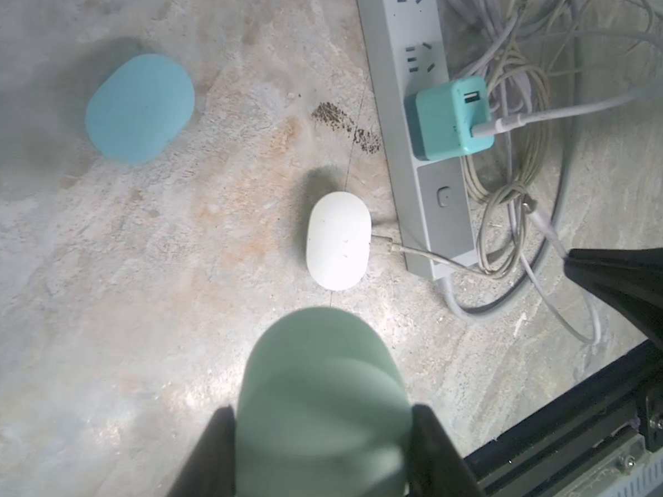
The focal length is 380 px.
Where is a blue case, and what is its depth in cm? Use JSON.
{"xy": [140, 109], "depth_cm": 19.8}
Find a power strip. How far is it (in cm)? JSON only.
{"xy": [402, 10], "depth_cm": 24.8}
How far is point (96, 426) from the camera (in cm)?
21.7
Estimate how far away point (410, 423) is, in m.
0.085
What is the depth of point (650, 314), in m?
0.202
